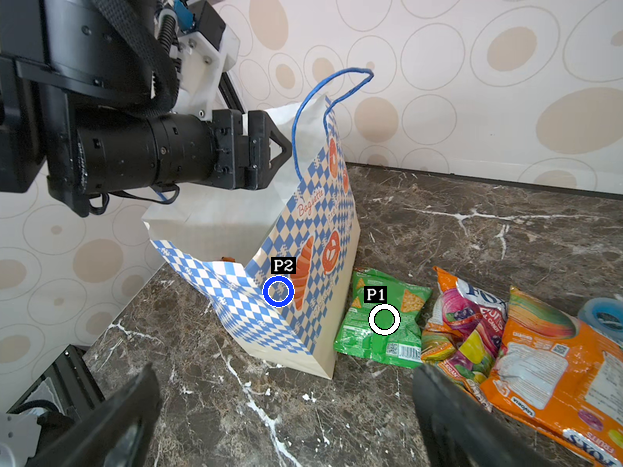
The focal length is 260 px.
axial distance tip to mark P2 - 13.4 centimeters
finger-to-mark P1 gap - 32.0 centimeters
